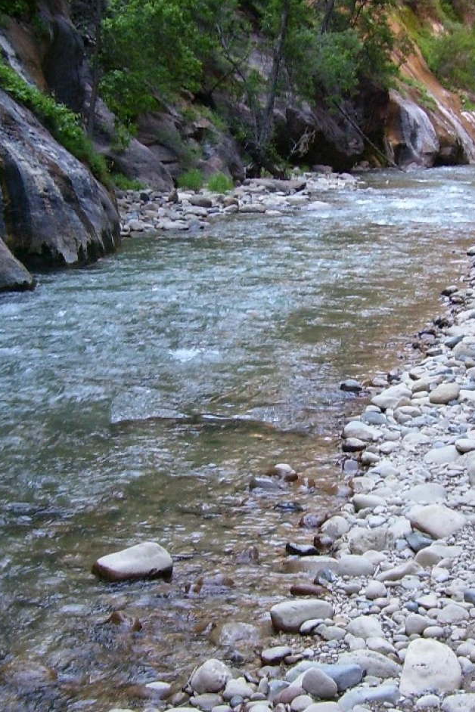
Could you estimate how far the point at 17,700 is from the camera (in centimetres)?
266

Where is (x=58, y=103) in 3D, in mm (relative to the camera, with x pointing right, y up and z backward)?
(-3318, 4710, -14594)

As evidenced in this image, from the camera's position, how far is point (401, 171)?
1272 inches

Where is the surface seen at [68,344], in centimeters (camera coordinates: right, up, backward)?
(-144, 11, -681)

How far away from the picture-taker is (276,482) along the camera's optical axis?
431 centimetres

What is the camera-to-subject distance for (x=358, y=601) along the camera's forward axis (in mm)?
3158

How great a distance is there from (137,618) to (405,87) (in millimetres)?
39615

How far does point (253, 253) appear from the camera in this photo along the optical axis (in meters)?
11.6

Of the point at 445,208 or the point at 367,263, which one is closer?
the point at 367,263

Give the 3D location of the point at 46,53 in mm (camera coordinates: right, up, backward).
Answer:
(-3626, 5768, -14892)

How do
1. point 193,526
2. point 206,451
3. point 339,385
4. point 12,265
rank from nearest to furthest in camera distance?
point 193,526 → point 206,451 → point 339,385 → point 12,265

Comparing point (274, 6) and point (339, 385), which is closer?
point (339, 385)

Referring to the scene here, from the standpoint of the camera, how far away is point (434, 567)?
3.30m

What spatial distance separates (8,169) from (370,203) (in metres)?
11.2

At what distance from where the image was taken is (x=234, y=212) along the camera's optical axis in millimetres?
16635

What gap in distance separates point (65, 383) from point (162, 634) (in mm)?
3123

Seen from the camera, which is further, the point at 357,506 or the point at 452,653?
the point at 357,506

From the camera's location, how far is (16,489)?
4190mm

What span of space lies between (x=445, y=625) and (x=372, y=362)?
362 cm

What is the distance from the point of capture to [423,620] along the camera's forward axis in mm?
2933

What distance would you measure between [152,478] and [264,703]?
1.89m

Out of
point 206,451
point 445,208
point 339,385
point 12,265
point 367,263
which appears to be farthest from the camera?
point 445,208

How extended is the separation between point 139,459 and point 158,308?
3728mm
